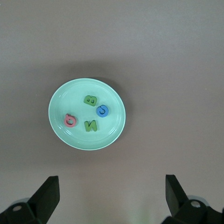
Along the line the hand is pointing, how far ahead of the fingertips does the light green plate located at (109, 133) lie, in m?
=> 0.336 m
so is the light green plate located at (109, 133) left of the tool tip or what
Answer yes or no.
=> yes
